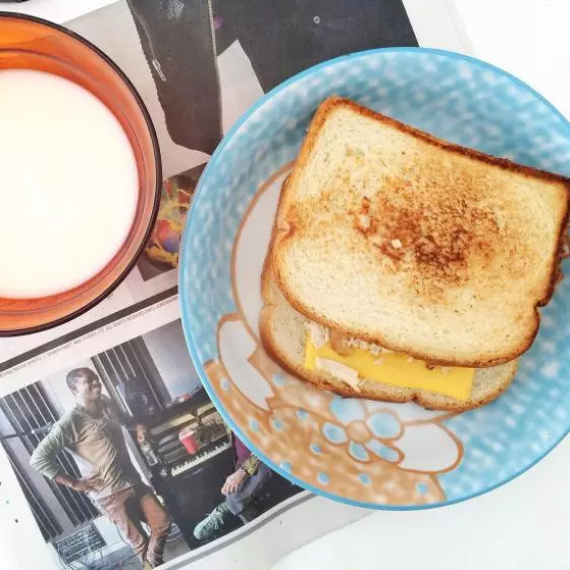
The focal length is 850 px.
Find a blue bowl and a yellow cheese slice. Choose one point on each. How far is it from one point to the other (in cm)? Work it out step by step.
Blue bowl: pixel (371, 427), depth ≈ 38.3 cm
Yellow cheese slice: pixel (395, 370), depth ≈ 37.5 cm
Difference across the image ≈ 2.8 cm
Depth difference = 38.3 − 37.5 = 0.8 cm
Straight-line distance = √(difference across the image² + depth difference²) = √(2.8² + 0.8²) = 2.9 cm
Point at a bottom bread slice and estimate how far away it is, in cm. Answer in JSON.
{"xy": [294, 360], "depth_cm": 37.8}
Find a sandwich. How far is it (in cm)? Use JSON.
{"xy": [410, 263], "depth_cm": 35.1}
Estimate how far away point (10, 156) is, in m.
0.33
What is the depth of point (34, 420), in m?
0.38
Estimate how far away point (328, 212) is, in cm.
35.6
